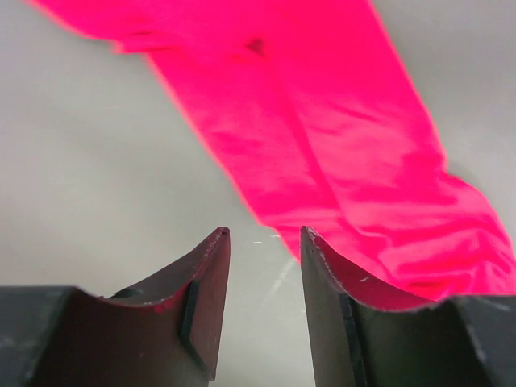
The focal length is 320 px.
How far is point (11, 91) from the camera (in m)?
0.348
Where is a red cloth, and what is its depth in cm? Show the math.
Location: (298, 94)
Opposite edges: (236, 187), (385, 34)
Apparent span = sqrt((385 - 236)^2 + (187 - 34)^2) = 214 px
True span: about 19.9 cm
Distance = focal length * true span / apparent span = 320 * 19.9 / 214 = 29.8 cm
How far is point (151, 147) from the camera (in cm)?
33.7
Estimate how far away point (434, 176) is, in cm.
29.4
